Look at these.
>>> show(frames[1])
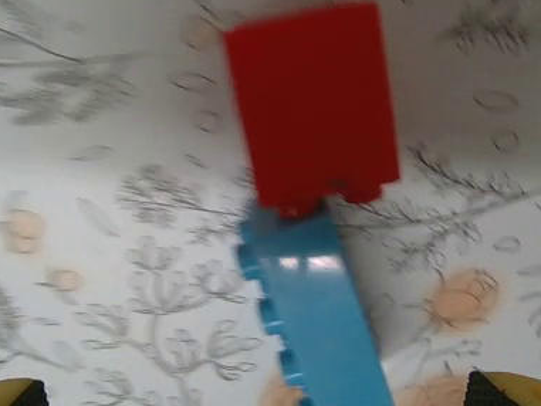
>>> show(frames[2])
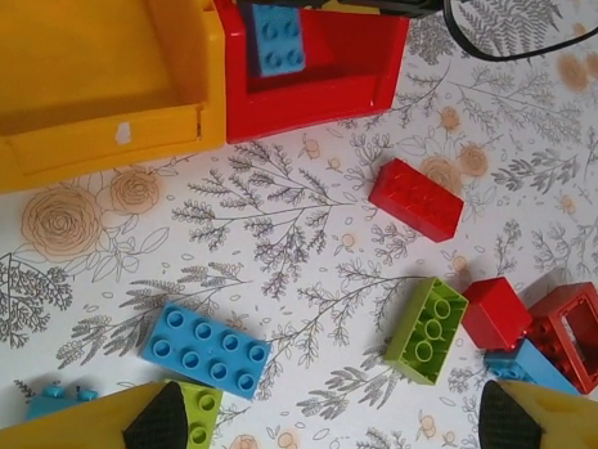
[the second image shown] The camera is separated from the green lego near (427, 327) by 13.1 in.
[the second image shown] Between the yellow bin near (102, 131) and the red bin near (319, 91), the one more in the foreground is the yellow bin.
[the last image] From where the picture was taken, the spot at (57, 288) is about 10.6 in away.
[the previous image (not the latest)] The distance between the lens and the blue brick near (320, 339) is 5.2 in.
